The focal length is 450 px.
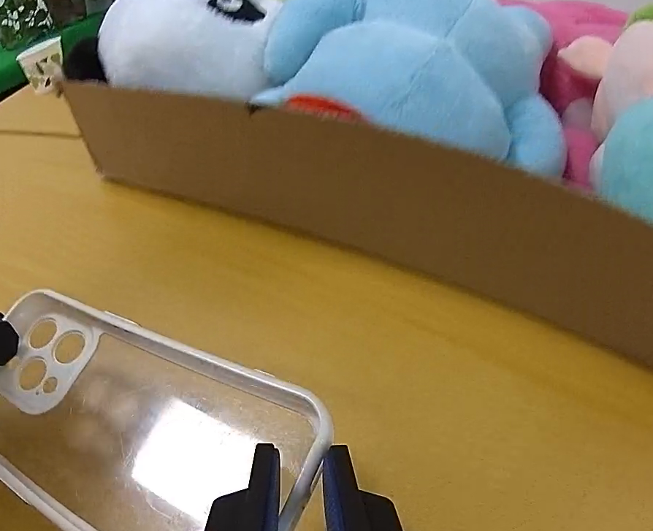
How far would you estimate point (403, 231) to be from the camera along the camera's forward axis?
209 mm

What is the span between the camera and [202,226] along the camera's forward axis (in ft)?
0.869

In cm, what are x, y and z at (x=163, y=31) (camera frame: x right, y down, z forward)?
(-8.7, -13.6, 21.7)

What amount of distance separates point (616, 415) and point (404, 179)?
5.56 inches

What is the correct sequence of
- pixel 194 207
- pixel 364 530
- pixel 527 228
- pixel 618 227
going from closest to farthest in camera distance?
pixel 364 530 → pixel 618 227 → pixel 527 228 → pixel 194 207

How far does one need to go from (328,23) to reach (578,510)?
0.268m

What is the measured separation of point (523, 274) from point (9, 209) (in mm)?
369

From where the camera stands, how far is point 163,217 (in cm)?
27.4

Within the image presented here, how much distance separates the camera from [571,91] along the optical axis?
252 millimetres

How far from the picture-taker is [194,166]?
249 mm

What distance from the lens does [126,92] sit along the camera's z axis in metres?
0.222

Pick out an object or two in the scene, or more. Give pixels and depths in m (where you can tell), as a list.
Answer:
- yellow wooden table (448, 421): 0.167 m
- clear phone case (141, 421)

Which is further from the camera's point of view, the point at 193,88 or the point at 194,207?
the point at 194,207

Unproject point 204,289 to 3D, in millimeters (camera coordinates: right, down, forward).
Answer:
(-63, 12, 226)

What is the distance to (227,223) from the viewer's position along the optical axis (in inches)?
10.42

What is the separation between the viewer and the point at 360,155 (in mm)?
188

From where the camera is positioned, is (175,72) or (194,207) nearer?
(175,72)

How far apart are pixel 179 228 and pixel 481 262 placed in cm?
17.5
